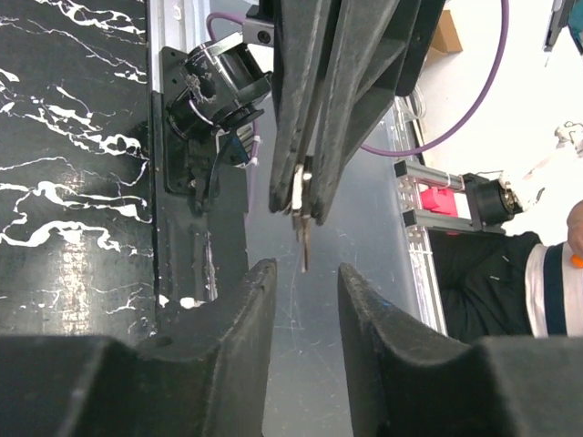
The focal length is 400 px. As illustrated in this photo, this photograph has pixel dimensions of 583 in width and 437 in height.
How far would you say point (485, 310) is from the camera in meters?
0.928

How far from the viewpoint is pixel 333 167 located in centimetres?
11.8

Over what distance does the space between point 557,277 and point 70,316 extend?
0.948 meters

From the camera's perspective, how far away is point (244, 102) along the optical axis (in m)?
0.403

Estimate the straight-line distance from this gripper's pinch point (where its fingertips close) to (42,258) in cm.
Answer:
32.5

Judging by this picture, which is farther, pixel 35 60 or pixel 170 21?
pixel 170 21

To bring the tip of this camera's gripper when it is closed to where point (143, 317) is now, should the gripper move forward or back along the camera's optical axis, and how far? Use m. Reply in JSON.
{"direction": "forward", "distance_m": 0.267}

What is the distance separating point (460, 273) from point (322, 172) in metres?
1.018

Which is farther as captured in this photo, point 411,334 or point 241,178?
point 241,178

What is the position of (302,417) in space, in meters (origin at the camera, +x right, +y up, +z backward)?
(0.015, -0.260, -0.510)

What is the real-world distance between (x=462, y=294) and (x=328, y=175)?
993mm

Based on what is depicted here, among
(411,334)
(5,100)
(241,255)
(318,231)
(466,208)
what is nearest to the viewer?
(411,334)

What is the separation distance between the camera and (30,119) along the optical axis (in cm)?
39.7

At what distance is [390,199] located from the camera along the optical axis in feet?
2.553

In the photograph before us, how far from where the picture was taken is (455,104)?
2342 millimetres

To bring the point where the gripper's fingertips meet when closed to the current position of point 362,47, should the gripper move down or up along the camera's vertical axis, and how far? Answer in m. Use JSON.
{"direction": "up", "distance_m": 0.069}

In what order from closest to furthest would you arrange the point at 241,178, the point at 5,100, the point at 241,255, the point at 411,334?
the point at 411,334 < the point at 5,100 < the point at 241,255 < the point at 241,178

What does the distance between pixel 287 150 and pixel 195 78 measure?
0.323 meters

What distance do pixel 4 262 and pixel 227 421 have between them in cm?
37.4

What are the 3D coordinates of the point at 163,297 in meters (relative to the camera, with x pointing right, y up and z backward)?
(-0.139, -0.086, -0.437)

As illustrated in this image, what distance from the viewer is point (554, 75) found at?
1.974 meters

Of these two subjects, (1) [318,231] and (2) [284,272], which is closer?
(2) [284,272]

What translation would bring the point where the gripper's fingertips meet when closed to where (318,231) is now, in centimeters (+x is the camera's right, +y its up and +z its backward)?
(3.8, -0.2, -47.2)

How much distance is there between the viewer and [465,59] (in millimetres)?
2322

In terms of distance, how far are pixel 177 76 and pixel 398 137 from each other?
1.702 ft

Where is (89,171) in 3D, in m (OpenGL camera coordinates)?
(-0.210, 0.049, -0.421)

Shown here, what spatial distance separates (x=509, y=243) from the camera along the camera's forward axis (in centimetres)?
100.5
